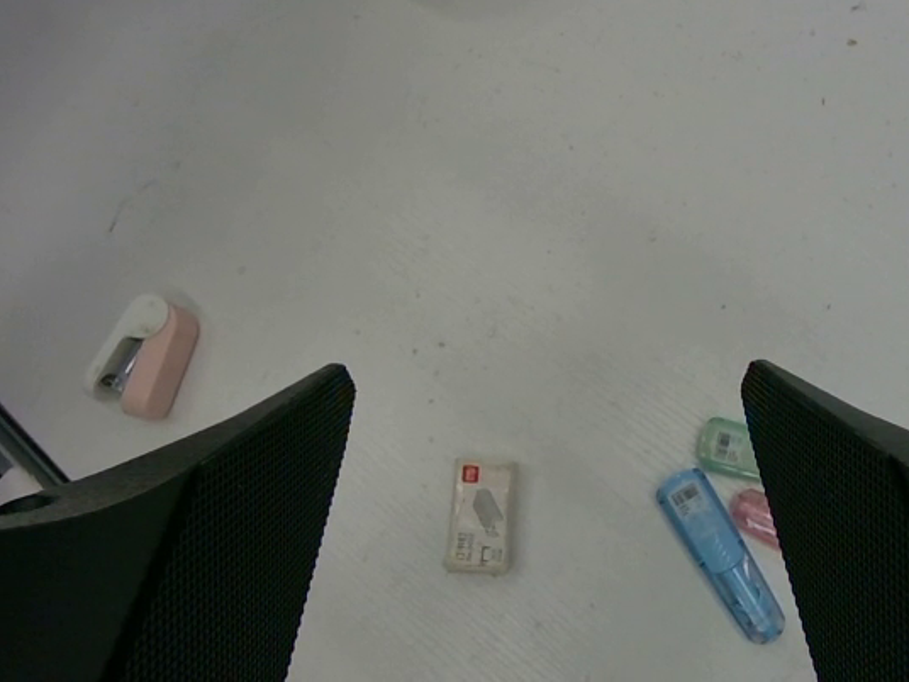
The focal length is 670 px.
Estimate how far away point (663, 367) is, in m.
0.359
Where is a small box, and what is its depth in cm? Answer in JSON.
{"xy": [484, 486], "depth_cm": 33.5}
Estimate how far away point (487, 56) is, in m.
0.432
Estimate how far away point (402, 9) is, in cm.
45.0
